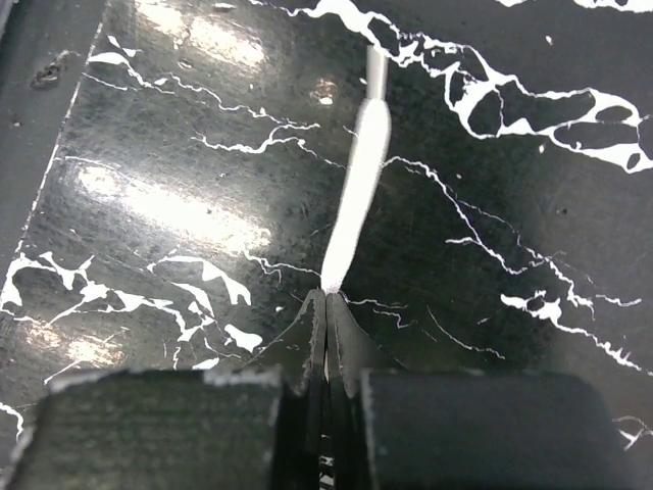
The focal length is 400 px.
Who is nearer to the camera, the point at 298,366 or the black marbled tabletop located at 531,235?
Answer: the point at 298,366
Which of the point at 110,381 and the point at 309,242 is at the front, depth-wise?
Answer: the point at 110,381
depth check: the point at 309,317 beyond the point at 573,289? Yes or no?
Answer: no
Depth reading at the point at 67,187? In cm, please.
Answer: around 14.2 cm
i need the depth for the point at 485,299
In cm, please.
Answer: around 15.7 cm
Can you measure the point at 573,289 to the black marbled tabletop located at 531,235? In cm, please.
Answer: around 2.9 cm
